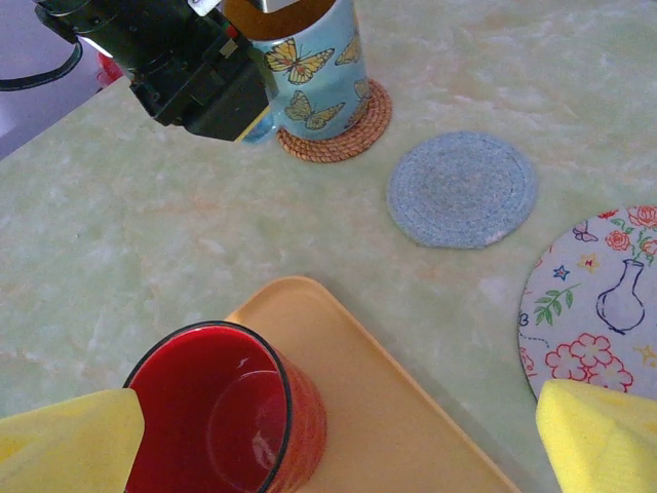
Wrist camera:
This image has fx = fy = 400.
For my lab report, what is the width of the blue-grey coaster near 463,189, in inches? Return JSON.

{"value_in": 4.2}

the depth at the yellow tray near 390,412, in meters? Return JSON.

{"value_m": 0.239}

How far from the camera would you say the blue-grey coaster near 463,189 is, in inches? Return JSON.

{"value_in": 11.8}

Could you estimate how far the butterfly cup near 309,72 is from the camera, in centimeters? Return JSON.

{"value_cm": 27.5}

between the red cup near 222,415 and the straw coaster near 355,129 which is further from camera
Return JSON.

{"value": "straw coaster"}

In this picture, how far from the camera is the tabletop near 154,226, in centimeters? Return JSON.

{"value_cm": 35.6}

